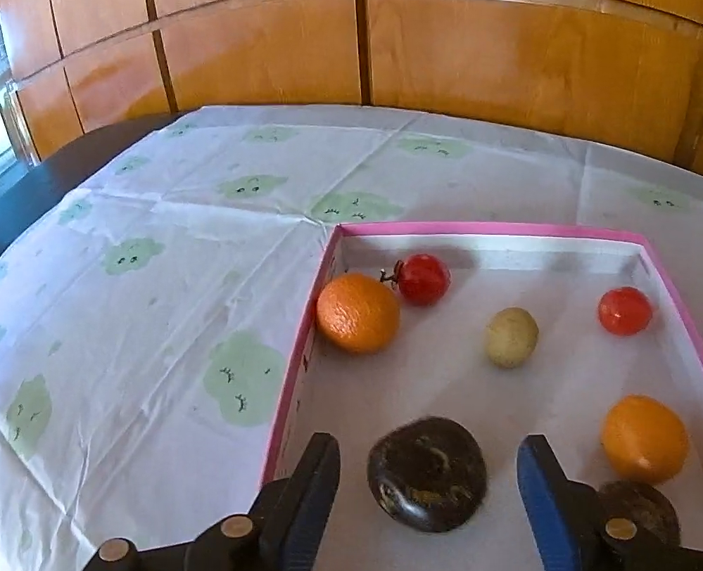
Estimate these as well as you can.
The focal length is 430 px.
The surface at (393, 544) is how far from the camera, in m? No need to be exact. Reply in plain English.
I'd say 0.14 metres.

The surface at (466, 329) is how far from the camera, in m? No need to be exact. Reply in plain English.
I'd say 0.21 metres.

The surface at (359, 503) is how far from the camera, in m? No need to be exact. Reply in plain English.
I'd say 0.15 metres.

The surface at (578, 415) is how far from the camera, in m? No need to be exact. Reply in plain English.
I'd say 0.17 metres.

